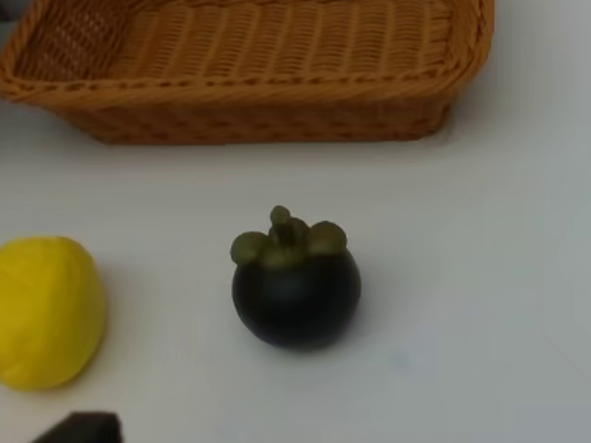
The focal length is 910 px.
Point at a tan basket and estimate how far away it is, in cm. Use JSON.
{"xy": [313, 24], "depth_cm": 65.0}
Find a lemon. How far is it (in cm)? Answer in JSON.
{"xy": [34, 307], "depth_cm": 42.3}
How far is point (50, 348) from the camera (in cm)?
42.5
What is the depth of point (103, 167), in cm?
57.3
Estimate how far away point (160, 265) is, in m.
0.51
